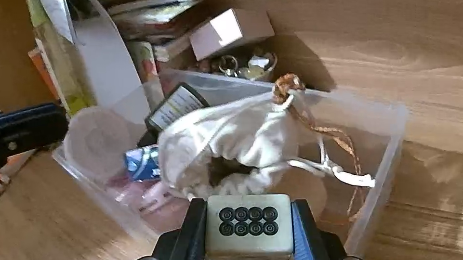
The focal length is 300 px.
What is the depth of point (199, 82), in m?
0.295
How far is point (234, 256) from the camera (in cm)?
10.4
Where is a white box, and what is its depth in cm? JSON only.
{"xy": [236, 27], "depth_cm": 28.9}
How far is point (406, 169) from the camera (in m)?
0.238
